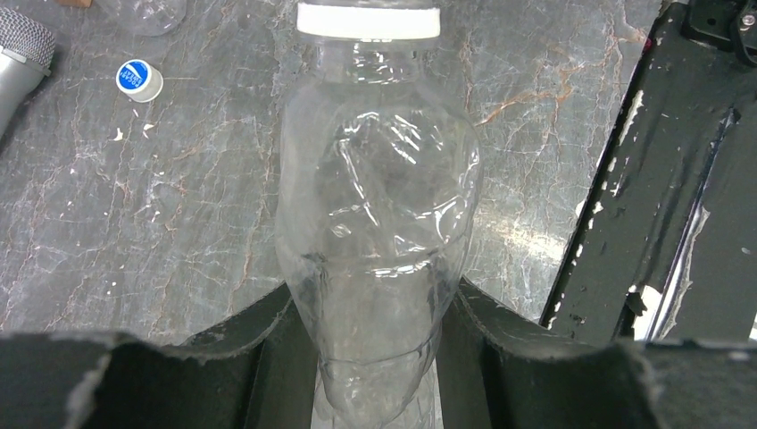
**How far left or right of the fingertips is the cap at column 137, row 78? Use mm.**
left by 190

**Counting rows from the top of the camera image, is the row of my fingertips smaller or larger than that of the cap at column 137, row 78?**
larger

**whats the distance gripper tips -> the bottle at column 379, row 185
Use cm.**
7.6

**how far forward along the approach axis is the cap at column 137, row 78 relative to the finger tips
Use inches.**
7.6

